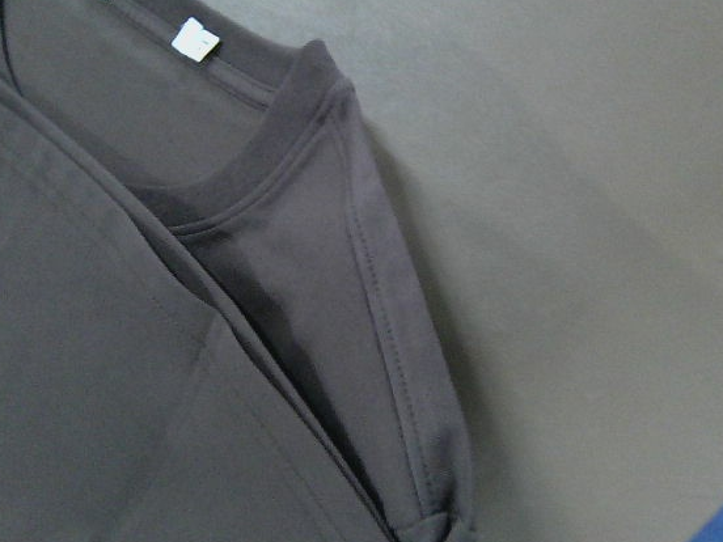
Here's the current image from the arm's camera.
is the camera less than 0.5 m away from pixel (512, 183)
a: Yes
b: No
a
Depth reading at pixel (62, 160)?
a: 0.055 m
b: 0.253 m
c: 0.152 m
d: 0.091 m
b
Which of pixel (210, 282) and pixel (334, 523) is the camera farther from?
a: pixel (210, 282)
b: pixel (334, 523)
a
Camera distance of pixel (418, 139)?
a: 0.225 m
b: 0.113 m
a
